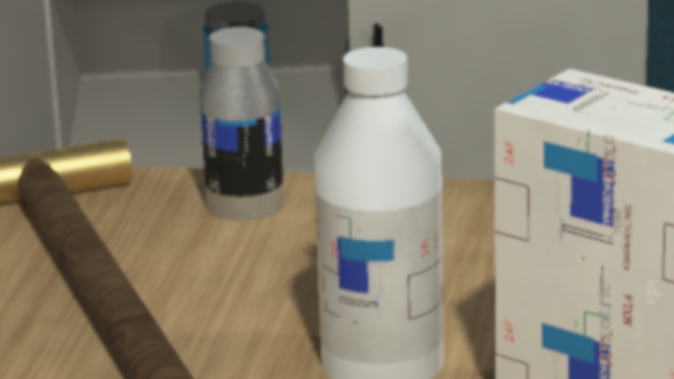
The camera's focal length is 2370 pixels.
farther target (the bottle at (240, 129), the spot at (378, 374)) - the bottle at (240, 129)
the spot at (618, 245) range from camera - 1.051 metres
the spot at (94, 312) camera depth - 1.219 metres
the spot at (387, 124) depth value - 1.118 metres
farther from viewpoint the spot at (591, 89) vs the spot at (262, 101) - the spot at (262, 101)
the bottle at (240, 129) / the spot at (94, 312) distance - 0.163 metres
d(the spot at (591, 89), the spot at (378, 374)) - 0.181 metres
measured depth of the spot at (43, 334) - 1.229 metres
